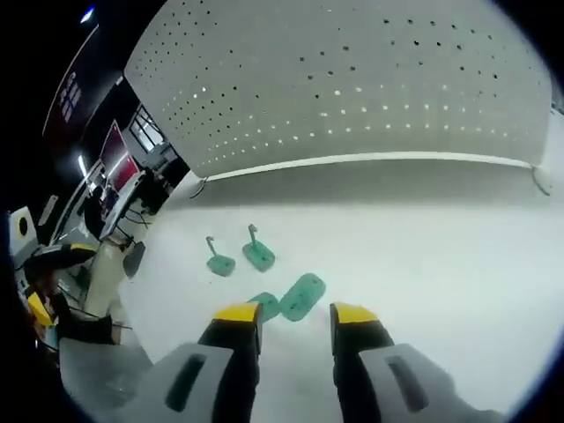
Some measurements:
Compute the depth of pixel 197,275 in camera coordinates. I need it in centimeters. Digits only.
22.4

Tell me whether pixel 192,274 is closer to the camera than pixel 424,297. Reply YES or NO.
NO

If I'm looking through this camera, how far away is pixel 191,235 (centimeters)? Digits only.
29.3

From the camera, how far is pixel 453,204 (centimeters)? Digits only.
14.3

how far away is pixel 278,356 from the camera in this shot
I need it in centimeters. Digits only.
12.6

